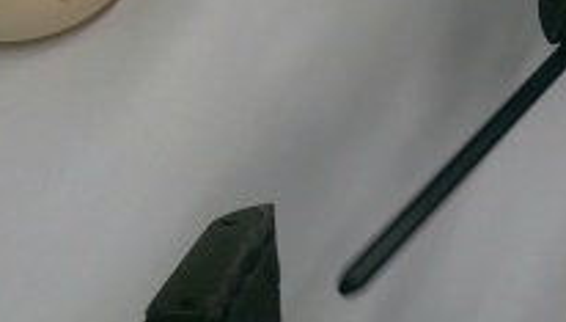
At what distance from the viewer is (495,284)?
193 millimetres

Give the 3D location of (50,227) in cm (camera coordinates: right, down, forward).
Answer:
(-8.4, 2.5, 23.3)

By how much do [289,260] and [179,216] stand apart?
4.5 centimetres

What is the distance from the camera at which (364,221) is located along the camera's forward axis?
0.699 feet

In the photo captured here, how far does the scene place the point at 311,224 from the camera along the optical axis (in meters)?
0.22

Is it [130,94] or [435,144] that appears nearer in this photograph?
[435,144]

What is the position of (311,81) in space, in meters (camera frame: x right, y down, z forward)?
(0.013, -0.032, 0.249)

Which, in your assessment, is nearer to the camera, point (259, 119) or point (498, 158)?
point (498, 158)

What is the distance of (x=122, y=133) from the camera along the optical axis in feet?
0.82

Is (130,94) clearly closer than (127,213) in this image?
No

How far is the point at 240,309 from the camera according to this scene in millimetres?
79

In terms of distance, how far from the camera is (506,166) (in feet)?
0.71

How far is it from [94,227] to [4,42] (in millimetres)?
106

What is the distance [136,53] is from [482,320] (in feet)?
0.59

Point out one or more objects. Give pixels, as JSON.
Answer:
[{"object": "stick", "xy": [454, 172]}]

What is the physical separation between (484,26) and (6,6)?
0.20 meters

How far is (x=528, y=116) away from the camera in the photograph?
0.738 feet

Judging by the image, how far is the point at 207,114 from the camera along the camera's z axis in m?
0.25
